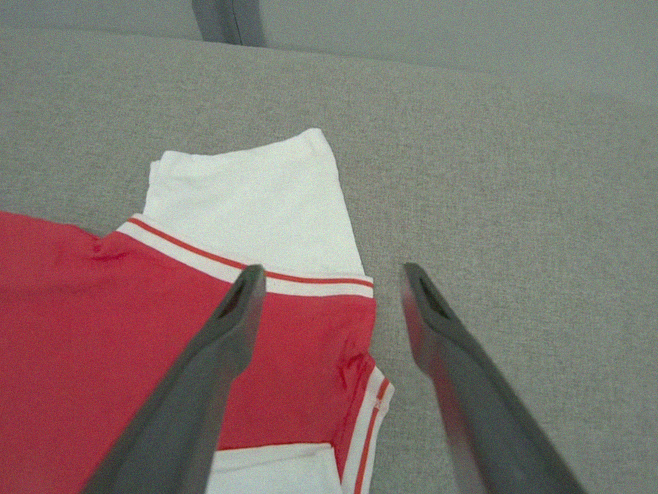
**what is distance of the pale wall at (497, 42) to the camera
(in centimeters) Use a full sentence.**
The distance from the camera to the pale wall at (497, 42) is 53.8 centimetres.

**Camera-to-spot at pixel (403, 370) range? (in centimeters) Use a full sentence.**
The distance from the camera to the spot at pixel (403, 370) is 20.3 centimetres.

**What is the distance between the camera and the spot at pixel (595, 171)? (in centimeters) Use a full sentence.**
From where the picture was taken, the spot at pixel (595, 171) is about 26.7 centimetres away.

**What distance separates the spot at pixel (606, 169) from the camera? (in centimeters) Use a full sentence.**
The depth of the spot at pixel (606, 169) is 26.9 centimetres.

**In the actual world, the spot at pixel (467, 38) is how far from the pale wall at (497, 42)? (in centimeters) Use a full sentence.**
The 3D distance between the spot at pixel (467, 38) and the pale wall at (497, 42) comes to 4.8 centimetres.

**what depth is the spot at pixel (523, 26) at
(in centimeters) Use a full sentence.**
Looking through the camera, the spot at pixel (523, 26) is about 51.0 centimetres away.

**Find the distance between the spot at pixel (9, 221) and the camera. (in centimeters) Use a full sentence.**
The spot at pixel (9, 221) appears at a camera distance of 20.9 centimetres.

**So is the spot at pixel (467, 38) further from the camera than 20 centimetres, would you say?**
Yes.

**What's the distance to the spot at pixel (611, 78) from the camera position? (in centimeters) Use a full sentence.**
The spot at pixel (611, 78) has a depth from the camera of 58.1 centimetres.

